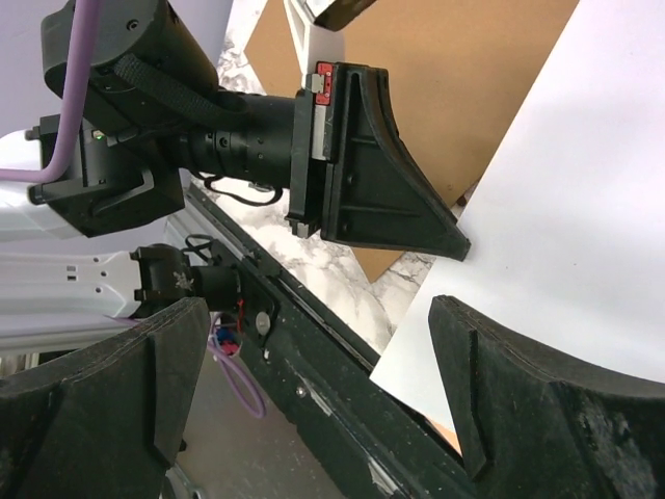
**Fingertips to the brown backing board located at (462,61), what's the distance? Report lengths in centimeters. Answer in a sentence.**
The straight-line distance between the gripper tips and the brown backing board is 26.8 centimetres.

